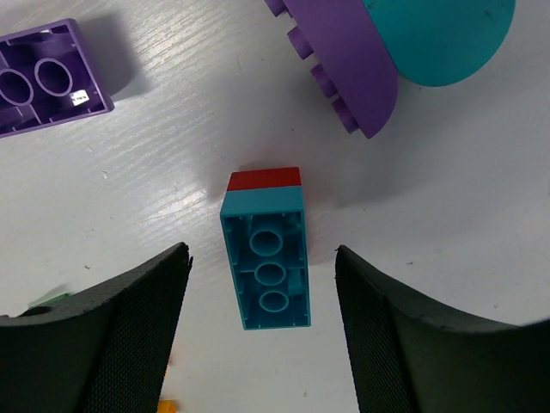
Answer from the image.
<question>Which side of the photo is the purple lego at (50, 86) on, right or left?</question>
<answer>left</answer>
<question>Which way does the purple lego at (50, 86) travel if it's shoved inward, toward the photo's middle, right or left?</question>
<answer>right</answer>
